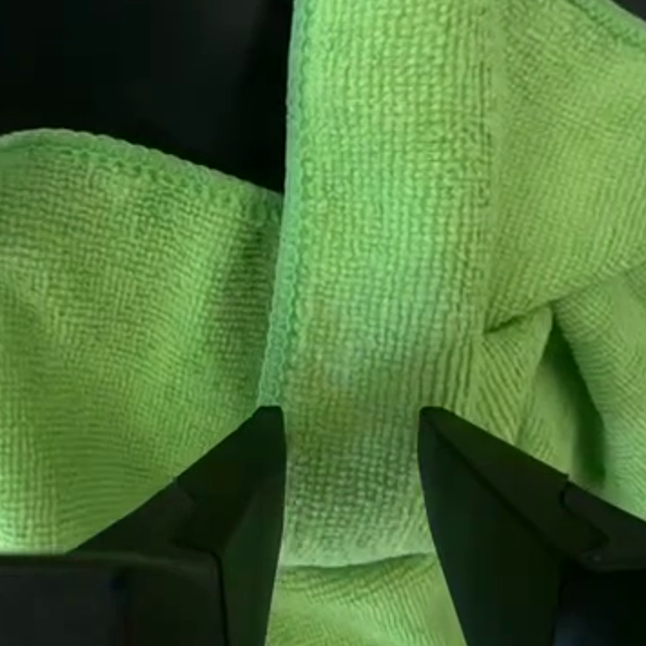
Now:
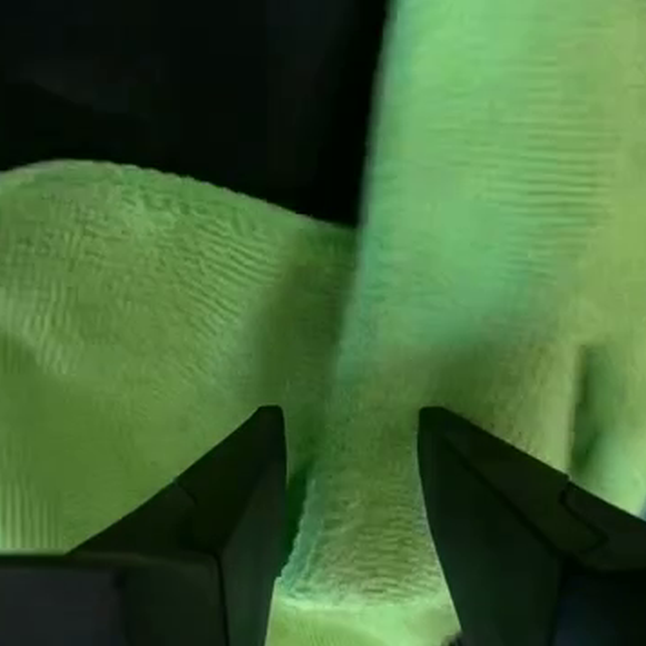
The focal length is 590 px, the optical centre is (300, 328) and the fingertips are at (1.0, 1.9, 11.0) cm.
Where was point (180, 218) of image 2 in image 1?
[151, 186]
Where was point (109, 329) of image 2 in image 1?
[100, 293]
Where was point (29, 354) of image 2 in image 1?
[34, 314]
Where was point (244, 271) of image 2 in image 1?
[211, 237]
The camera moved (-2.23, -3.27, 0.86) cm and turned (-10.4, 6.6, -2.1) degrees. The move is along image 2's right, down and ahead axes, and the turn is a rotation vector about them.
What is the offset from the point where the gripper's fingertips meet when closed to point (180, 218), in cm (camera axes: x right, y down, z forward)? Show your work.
Same point in image 1: (151, 186)
Lens distortion: small
Without the rotation = (151, 186) rotated by (10.4, -6.6, 2.1) degrees = (71, 51)
Disparity in y = 51 − 218 = -167 px
Pixels from centre = 51 − 328 = -277 px
Depth = (focal length × move down − pixels from centre × move ahead) / disparity = (590 × (-3.27) − (-277) × 0.86) / (-167) = (-1929.3 − (-238.22)) / (-167) = -1691.08 / (-167) = 10.1 cm
Right of the camera = (x − centre x) × depth / focal length = (180 − 300) × 10.1 / 590 = -2.1 cm
Down from the camera = (y − centre y) × depth / focal length = (218 − 328) × 10.1 / 590 = -1.9 cm
From the fingertips = (right, down, depth) − fingertips = (-2.1, -1.9, 10.1) − (1.0, 1.9, 11.0) = (-3.1, -3.8, -0.9) cm
Between the fingers? no
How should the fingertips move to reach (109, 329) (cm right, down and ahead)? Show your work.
Same point in image 1: (100, 293)
Lens distortion: small
Without the rotation = (100, 293) rotated by (10.4, -6.6, 2.1) degrees = (17, 169)
Disparity in y = 169 − 329 = -160 px
Pixels from centre = 169 − 328 = -159 px
Depth = (focal length × move down − pixels from centre × move ahead) / disparity = (590 × (-3.27) − (-159) × 0.86) / (-160) = (-1929.3 − (-136.74)) / (-160) = -1792.56 / (-160) = 11.2 cm
Right of the camera = (x − centre x) × depth / focal length = (109 − 300) × 11.2 / 590 = -3.6 cm
Down from the camera = (y − centre y) × depth / focal length = (329 − 328) × 11.2 / 590 = 0.0 cm
From the fingertips = (right, down, depth) − fingertips = (-3.6, 0.0, 11.2) − (1.0, 1.9, 11.0) = (-4.6, -1.9, 0.2) cm
Between the fingers? maybe
